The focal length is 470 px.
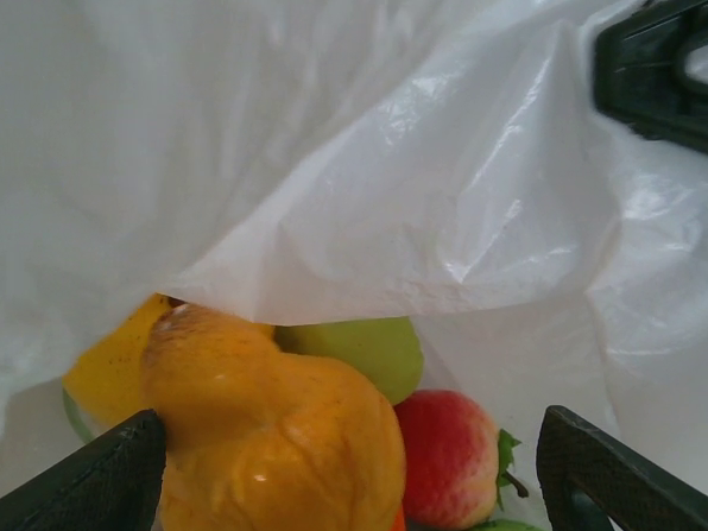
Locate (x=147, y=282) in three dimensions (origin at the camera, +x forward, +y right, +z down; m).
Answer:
(0.212, -0.095, 0.008)

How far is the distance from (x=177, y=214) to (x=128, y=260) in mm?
34

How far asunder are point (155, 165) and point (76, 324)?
90mm

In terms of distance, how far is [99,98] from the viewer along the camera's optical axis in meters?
0.237

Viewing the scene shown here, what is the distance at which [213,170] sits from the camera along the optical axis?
0.795ft

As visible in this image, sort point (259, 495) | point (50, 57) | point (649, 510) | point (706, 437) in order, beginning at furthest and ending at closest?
point (706, 437) > point (50, 57) > point (259, 495) > point (649, 510)

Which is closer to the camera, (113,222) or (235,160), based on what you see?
(113,222)

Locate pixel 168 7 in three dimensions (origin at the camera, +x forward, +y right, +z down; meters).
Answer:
(0.256, -0.103, -0.143)

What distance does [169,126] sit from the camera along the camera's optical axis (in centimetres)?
24.9

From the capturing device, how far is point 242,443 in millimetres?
93

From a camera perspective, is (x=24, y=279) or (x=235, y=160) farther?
(x=235, y=160)

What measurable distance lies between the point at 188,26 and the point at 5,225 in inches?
5.59

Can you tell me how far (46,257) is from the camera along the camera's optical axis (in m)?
0.196

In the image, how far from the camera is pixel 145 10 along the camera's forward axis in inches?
10.17

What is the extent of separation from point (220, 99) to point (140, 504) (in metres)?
0.215

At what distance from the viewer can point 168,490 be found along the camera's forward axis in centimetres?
9.7

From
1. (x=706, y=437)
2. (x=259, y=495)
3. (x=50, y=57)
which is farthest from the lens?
(x=706, y=437)

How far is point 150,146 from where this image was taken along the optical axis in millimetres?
240

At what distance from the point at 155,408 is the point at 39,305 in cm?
12.6

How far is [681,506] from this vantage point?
0.058 m

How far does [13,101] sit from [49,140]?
2.5 centimetres

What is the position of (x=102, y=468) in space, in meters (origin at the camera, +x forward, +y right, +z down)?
(0.071, -0.039, 0.032)
